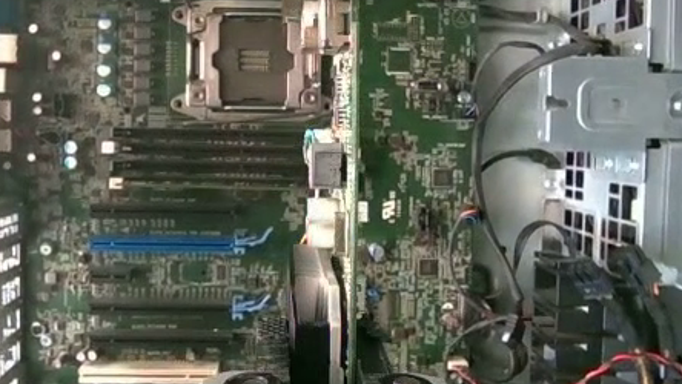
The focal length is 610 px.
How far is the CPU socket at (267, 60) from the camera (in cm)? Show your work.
True size ≈ 8.1 cm
Edges: (188, 60), (318, 60)
Apparent size = 318 - 188 = 130 px
Depth = focal length * true size / apparent size = 610 * 8.1 / 130 = 38.0 cm
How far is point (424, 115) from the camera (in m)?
0.386
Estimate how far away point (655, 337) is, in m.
0.307
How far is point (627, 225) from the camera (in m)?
0.328
